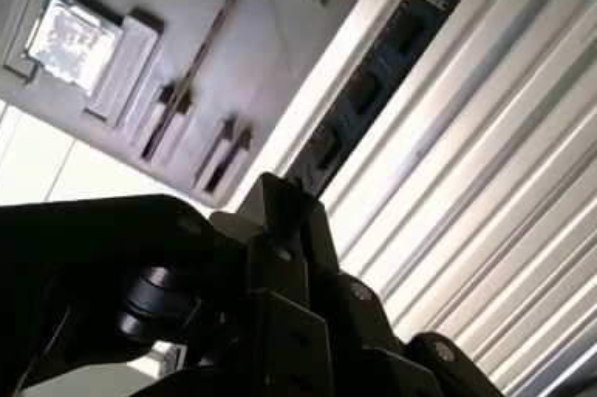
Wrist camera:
Need depth of the square silver processor chip from the camera. [cm] Tell me briefly.
28.5 cm or so.
Determine whether the square silver processor chip is wider than 7.5 cm. Return a boolean.
False
